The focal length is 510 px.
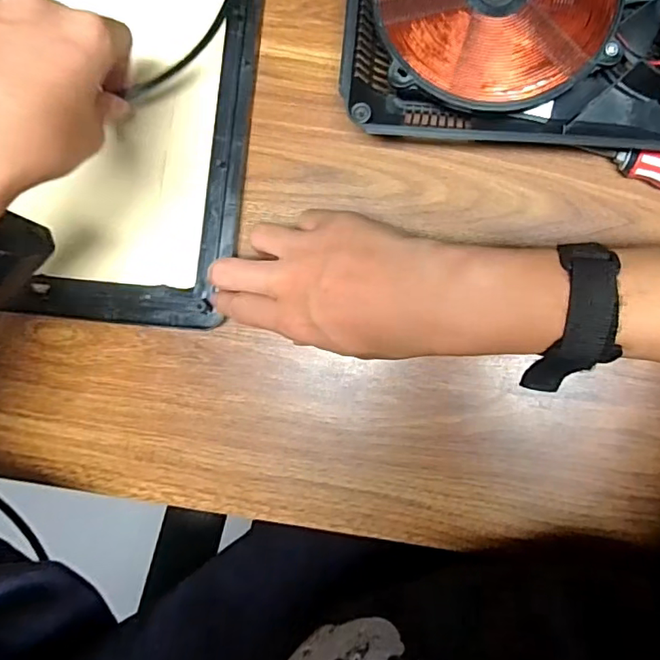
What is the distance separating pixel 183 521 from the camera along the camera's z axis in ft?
1.60

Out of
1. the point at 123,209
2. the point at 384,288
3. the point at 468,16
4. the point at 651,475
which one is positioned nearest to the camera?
the point at 384,288

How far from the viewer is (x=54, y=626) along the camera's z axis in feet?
1.04

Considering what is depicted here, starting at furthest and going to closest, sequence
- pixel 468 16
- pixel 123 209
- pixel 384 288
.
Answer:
pixel 123 209, pixel 468 16, pixel 384 288

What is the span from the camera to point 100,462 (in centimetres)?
41.1

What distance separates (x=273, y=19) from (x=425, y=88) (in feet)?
0.46

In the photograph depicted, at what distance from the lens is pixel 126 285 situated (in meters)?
0.40

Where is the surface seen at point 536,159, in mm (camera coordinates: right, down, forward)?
(149, -123, 338)

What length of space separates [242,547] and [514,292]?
0.28m

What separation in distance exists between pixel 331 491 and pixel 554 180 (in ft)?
0.90

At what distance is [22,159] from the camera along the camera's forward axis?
0.742ft

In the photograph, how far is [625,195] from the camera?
0.33 m

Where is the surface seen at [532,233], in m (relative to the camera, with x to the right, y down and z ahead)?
(0.146, -0.070, 0.344)

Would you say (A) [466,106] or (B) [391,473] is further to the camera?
(B) [391,473]

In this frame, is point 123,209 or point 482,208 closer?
point 482,208

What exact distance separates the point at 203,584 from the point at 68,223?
26.1 centimetres

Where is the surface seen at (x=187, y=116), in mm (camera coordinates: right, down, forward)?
(-103, -159, 372)

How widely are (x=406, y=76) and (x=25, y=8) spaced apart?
7.97 inches

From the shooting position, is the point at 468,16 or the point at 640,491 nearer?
the point at 468,16

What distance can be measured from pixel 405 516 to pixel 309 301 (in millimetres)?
184

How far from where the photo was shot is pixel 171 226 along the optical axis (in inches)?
15.02

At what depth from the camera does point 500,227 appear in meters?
0.35

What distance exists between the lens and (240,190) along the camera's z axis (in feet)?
1.23
